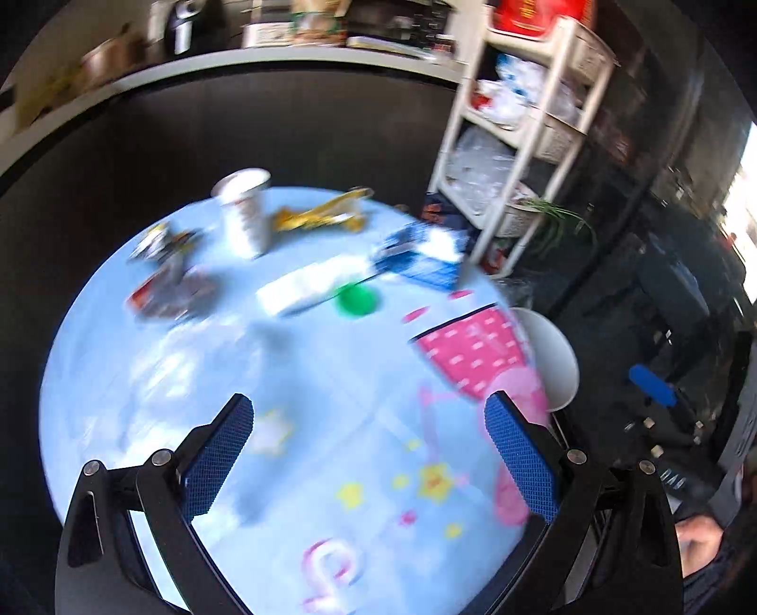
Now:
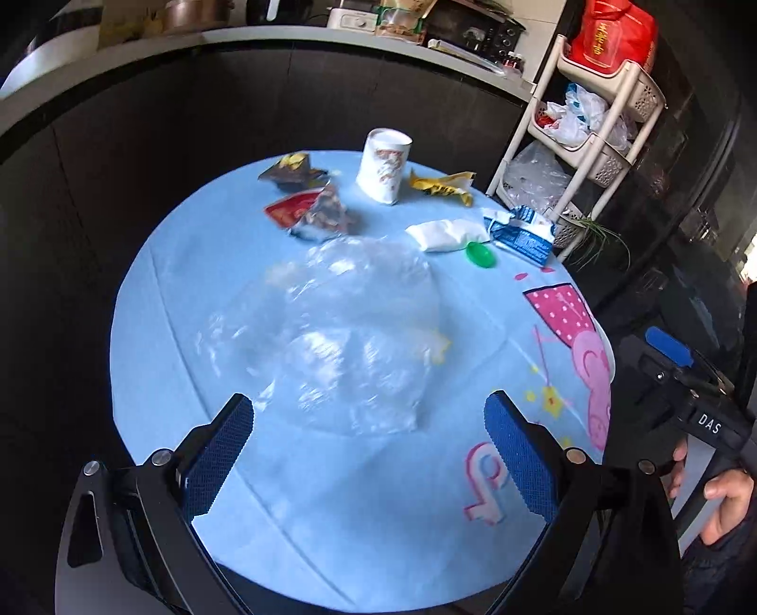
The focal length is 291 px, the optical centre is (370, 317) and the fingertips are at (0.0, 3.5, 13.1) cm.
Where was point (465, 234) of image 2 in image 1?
[335, 278]
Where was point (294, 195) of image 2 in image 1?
[155, 275]
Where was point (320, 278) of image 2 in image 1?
[157, 378]
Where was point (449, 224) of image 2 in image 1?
[315, 270]
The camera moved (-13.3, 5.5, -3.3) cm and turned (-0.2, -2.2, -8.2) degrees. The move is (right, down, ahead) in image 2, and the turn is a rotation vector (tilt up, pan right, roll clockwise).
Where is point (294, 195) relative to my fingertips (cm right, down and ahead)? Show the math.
Match in image 1: (155, 275)
Lens distortion: too large to triangulate
Depth by eye ≈ 29.6 cm
Right of the camera ≈ -8.5 cm
Down from the camera ≈ -13.6 cm
Offset = (right, down, depth) - fingertips = (-8.5, -13.6, 29.6) - (0.0, 3.5, 13.1) = (-8.5, -17.1, 16.5) cm
Is that point where the fingertips would close? no
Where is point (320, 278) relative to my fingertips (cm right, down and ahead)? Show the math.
Match in image 1: (157, 378)
Lens distortion: too large to triangulate
Depth by eye ≈ 25.4 cm
Right of the camera ≈ -4.5 cm
Down from the camera ≈ -3.5 cm
Offset = (right, down, depth) - fingertips = (-4.5, -3.5, 25.4) - (0.0, 3.5, 13.1) = (-4.5, -7.0, 12.3) cm
Is that point where the fingertips would close? no
